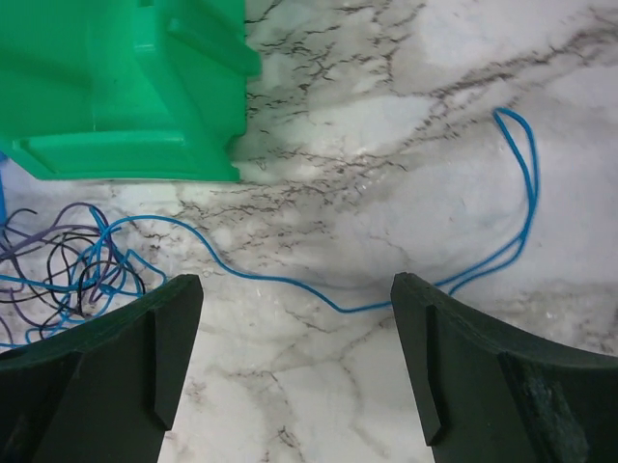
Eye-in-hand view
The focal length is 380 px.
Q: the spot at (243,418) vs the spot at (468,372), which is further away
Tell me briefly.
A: I'd go with the spot at (243,418).
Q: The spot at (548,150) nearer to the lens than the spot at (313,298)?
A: yes
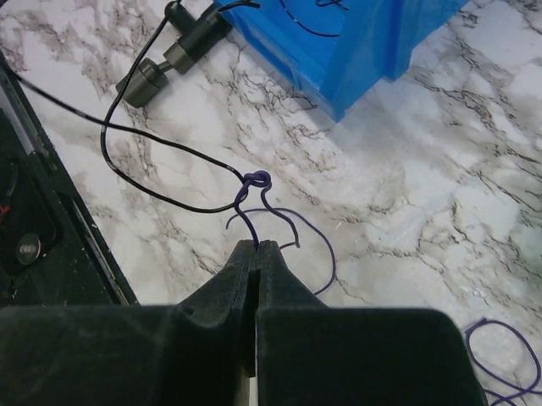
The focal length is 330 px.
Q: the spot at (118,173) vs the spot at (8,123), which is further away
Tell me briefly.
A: I'd go with the spot at (8,123).
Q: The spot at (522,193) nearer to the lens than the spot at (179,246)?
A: yes
